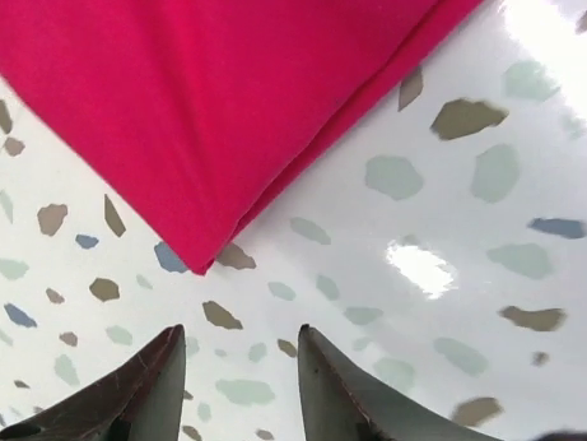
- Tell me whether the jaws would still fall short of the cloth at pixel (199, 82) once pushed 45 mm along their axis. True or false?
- True.
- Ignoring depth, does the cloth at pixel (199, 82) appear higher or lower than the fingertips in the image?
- Higher.
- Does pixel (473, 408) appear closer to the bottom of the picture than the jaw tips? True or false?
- True.
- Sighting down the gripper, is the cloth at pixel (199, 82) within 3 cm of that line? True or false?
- False.
